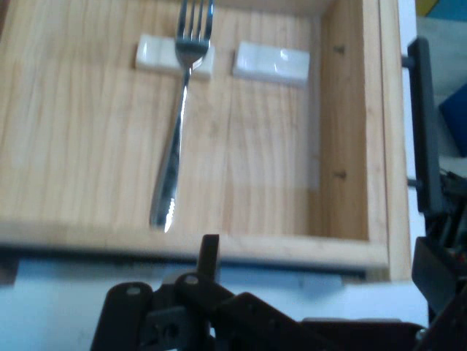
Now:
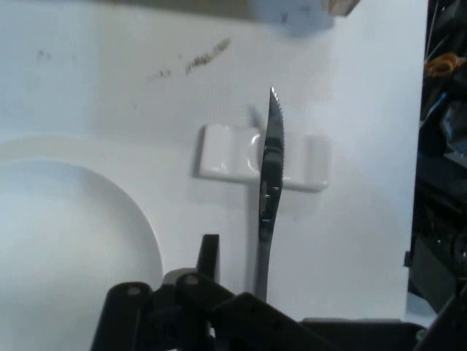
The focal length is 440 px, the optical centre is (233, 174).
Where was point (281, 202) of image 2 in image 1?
out of view
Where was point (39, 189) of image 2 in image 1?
out of view
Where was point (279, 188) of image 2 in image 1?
out of view
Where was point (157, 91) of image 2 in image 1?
out of view
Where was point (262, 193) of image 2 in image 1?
out of view
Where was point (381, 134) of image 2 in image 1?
out of view
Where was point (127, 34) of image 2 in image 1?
hidden
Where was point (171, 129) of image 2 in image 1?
out of view
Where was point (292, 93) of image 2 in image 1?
out of view
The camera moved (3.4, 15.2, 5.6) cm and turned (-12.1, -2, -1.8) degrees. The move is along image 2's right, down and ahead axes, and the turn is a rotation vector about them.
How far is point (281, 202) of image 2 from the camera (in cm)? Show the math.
Match in image 1: out of view, so can't triangulate
Depth ≈ 35.5 cm
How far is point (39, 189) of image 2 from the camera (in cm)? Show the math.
Match in image 1: out of view, so can't triangulate
Depth ≈ 33.2 cm
